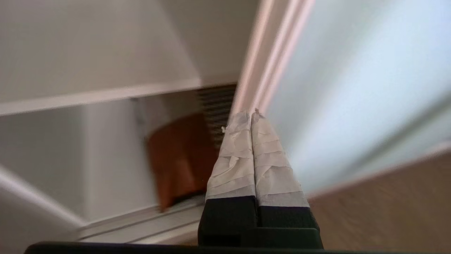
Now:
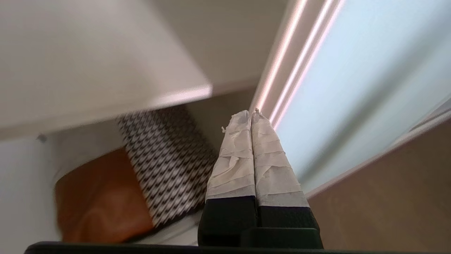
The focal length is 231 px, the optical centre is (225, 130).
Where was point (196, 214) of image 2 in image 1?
hidden
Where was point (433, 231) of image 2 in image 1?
out of view
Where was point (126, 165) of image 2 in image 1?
[201, 125]
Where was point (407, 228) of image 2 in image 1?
out of view
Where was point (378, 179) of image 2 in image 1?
[432, 171]
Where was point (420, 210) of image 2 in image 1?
out of view
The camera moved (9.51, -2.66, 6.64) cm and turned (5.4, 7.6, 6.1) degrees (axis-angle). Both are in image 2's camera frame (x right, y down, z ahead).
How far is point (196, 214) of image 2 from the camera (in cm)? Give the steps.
In image 1: hidden, so can't triangulate
Estimated depth ≈ 55.9 cm
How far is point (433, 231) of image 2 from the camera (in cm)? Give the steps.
In image 1: out of view, so can't triangulate
Estimated depth ≈ 86.7 cm
